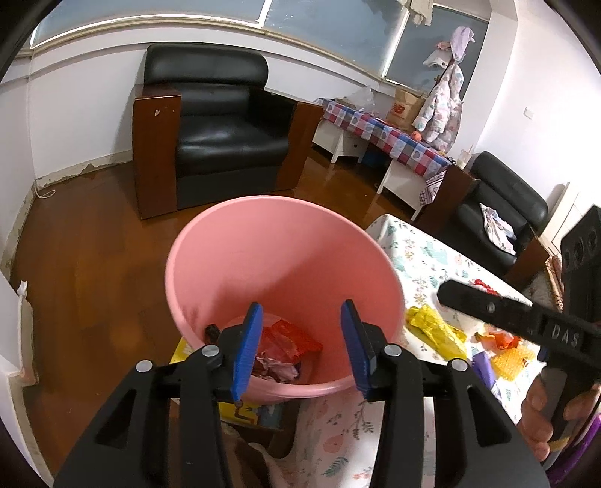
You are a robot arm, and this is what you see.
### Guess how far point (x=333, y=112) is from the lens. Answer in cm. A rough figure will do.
Depth: 175 cm.

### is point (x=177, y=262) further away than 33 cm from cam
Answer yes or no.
No

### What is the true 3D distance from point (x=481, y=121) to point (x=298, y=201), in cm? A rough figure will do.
I get 209 cm.

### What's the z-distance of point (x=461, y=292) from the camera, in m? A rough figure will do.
Estimated at 0.12 m.

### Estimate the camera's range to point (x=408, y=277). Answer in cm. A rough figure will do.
Roughly 30 cm.

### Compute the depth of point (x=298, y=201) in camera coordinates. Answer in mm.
284 mm from the camera.

